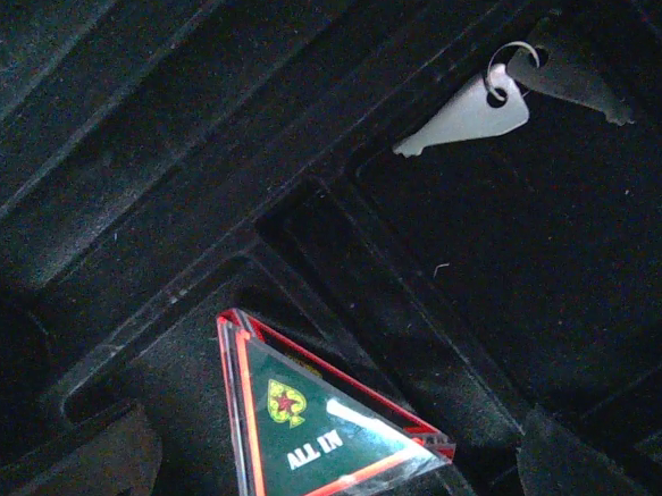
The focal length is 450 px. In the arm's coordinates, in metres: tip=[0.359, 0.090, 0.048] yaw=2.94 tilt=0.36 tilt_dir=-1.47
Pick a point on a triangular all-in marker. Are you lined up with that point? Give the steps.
Triangular all-in marker: at (321, 442)
Going straight down, the gripper lands at: (348, 374)
Error right in the picture ≈ -0.007 m
Error up in the picture ≈ -0.018 m
Picture right, in the arm's axes = (cos(yaw), sin(yaw)) = (cos(2.94), sin(2.94)) = (-0.980, 0.200)
Picture up, in the arm's axes = (-sin(yaw), cos(yaw)) = (-0.200, -0.980)
Move = error right × picture right + error up × picture up = -0.007 × (-0.980, 0.200) + (-0.018) × (-0.200, -0.980) = (0.010, 0.016) m
Target = tip + move = (0.359, 0.090) + (0.010, 0.016) = (0.369, 0.106) m
Distance to move = √(0.010² + 0.016²) = 0.019 m
Lined up (within 0.02 m)? 0.019 < 0.02, so yes
